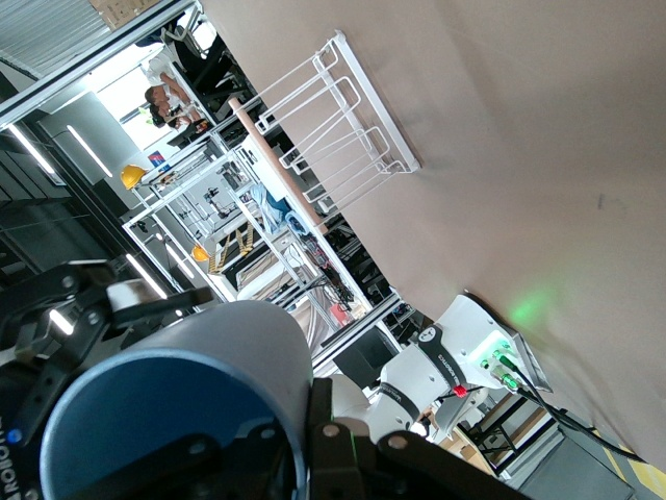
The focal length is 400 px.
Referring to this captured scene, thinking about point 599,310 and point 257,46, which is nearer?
point 599,310

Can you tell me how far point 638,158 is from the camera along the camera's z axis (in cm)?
30.2

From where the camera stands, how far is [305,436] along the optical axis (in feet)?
0.395

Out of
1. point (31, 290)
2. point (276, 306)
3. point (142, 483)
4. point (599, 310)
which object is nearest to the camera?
point (142, 483)

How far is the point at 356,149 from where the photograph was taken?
0.816 m

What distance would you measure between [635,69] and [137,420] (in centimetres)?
34.8

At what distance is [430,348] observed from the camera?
79.6cm

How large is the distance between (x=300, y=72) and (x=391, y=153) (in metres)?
0.314

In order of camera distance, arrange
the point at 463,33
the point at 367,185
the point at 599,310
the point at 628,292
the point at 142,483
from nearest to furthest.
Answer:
the point at 142,483, the point at 463,33, the point at 628,292, the point at 599,310, the point at 367,185

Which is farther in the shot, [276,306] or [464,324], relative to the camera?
[464,324]

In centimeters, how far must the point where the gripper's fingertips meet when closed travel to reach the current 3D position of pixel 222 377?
5.2

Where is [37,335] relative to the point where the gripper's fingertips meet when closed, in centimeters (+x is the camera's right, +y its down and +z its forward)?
(-16.9, -0.9, 7.7)

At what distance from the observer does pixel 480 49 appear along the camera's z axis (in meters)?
0.370

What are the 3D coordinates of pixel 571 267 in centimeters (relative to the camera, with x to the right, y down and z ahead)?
(27.5, 1.8, 46.5)

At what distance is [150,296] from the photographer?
0.778ft

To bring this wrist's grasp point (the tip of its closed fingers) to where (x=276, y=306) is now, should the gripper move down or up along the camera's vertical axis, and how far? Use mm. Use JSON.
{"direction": "up", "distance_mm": 34}

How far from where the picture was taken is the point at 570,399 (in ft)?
2.384

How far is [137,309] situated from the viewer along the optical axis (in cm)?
22.9

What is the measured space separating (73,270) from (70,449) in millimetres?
131

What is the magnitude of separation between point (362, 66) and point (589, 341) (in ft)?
1.638

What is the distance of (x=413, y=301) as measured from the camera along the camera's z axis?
4.610 feet

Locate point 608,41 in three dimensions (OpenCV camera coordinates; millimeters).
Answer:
(182, -141, 267)

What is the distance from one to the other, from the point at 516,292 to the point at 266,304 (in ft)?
1.808

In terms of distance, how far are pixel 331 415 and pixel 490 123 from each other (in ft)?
1.274

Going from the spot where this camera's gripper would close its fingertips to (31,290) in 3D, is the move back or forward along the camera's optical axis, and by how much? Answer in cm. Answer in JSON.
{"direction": "forward", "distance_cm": 6.5}

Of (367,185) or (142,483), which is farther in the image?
(367,185)

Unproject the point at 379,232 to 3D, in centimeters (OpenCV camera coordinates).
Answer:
(12.8, -5.5, 118.7)
